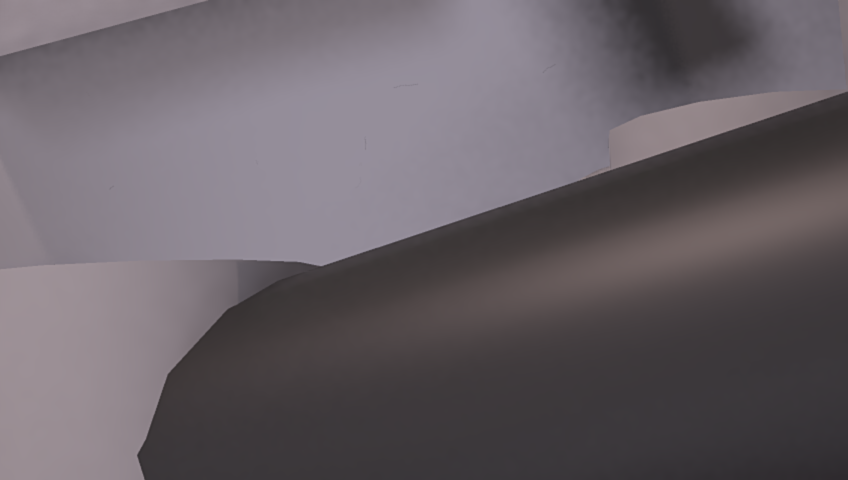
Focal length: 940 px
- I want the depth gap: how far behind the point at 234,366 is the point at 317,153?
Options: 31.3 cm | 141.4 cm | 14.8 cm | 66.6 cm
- 31.3 cm
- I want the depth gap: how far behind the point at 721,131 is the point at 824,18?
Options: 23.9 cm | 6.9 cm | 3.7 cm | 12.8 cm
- 23.9 cm
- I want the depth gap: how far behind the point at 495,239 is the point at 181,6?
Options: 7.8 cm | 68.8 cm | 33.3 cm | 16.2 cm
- 33.3 cm
